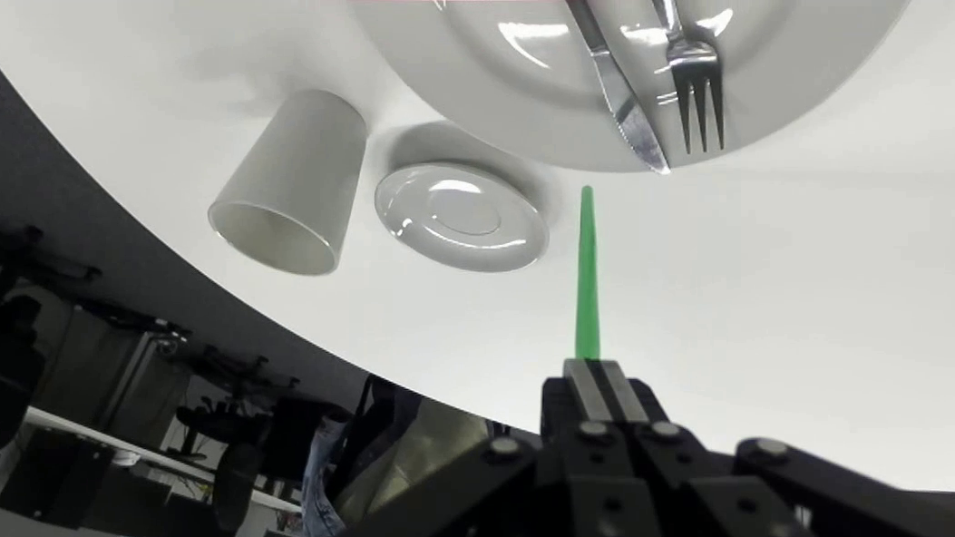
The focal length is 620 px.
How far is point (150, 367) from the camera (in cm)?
406.9
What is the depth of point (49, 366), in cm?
359.5
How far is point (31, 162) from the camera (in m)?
2.240
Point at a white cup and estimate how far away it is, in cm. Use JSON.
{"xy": [280, 210], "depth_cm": 37.6}
